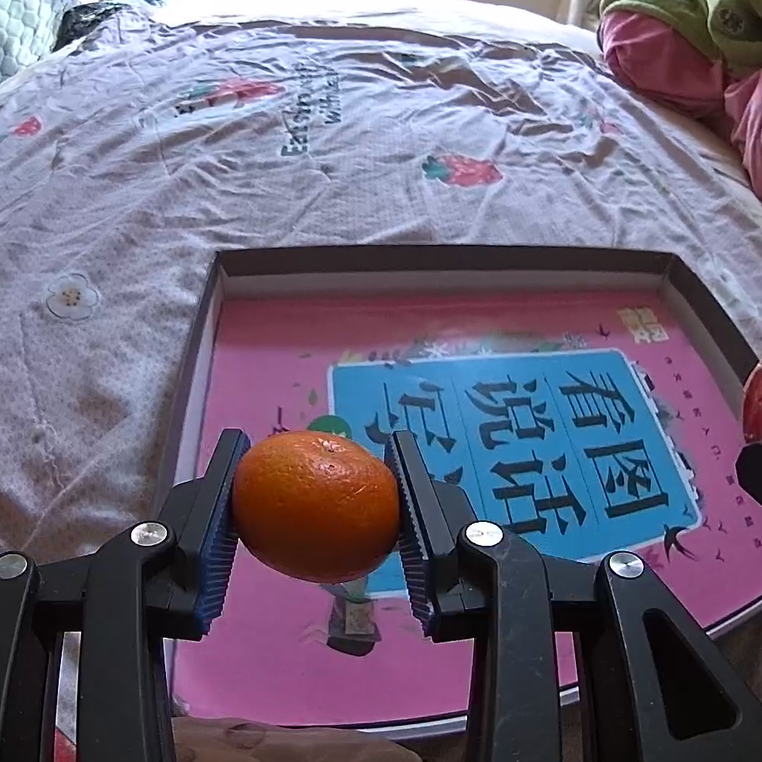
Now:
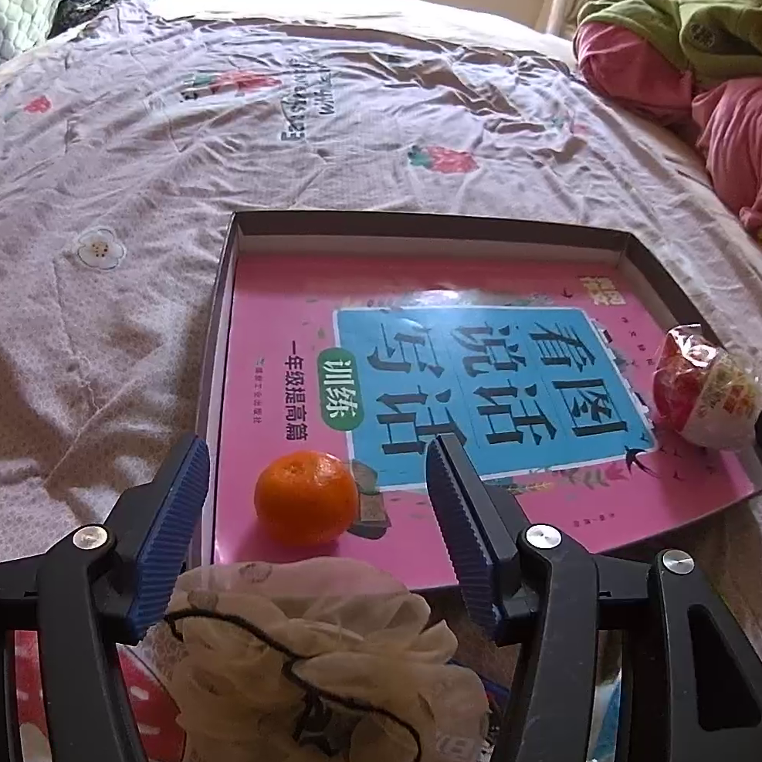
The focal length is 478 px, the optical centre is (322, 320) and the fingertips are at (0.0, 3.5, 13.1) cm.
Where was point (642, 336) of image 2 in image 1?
[688, 379]
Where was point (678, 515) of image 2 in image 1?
[718, 606]
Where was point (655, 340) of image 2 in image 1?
[703, 383]
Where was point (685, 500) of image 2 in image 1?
[728, 586]
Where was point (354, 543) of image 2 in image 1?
[335, 661]
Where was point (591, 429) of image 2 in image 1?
[627, 507]
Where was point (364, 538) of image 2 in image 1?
[348, 654]
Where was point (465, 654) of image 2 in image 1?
out of view
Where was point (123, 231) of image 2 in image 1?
[98, 274]
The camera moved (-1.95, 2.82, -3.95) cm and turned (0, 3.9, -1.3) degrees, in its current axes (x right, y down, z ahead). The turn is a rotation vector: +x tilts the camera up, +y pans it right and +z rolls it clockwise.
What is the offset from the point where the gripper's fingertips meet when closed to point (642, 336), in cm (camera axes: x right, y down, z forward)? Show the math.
Match in image 1: (688, 379)
Lens distortion: too large to triangulate
Depth by eye ≈ 26.7 cm
Right of the camera ≈ 21.4 cm
Down from the camera ≈ 1.0 cm
Offset = (right, down, depth) - fingertips = (21.4, 1.0, 26.7) - (0.0, 3.5, 13.1) = (21.4, -2.5, 13.6) cm
Between the fingers? no
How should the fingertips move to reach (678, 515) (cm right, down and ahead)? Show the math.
Match in image 1: (718, 606)
Lens distortion: too large to triangulate
Depth by eye ≈ 17.4 cm
Right of the camera ≈ 17.8 cm
Down from the camera ≈ 9.7 cm
Offset = (right, down, depth) - fingertips = (17.8, 9.7, 17.4) - (0.0, 3.5, 13.1) = (17.8, 6.2, 4.3) cm
Between the fingers? no
